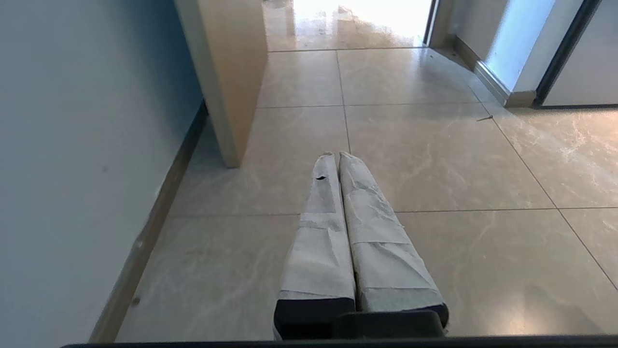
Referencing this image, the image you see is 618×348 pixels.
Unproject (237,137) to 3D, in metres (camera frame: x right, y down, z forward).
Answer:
(-0.246, -0.142, 1.076)

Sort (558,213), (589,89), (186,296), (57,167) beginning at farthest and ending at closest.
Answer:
(589,89) → (558,213) → (186,296) → (57,167)

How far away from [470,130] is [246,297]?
1.042 m

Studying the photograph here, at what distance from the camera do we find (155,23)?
38.15 inches

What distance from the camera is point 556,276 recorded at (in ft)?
2.607

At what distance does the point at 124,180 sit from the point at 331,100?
0.937 meters

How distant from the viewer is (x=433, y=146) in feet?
3.874

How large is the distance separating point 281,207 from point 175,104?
527 mm

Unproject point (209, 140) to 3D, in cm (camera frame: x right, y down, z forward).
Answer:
(-39.8, -15.5, 125.3)

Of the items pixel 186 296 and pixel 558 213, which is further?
pixel 558 213

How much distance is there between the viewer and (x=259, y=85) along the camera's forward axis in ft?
5.027

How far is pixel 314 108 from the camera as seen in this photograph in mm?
1392

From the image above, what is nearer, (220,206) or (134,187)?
(134,187)

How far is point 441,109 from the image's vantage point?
135.7 cm

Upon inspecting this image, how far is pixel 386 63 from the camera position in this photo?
1.693 meters

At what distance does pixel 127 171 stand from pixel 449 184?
96.0 cm

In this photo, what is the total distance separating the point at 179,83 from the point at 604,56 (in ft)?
5.147

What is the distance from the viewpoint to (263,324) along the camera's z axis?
2.417ft

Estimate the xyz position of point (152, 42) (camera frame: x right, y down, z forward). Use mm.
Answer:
(-475, -415, 946)

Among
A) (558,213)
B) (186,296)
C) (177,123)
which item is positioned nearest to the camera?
(186,296)

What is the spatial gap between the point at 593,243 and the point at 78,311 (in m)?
1.262

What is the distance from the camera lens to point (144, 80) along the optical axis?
896mm

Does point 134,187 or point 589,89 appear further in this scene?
point 589,89
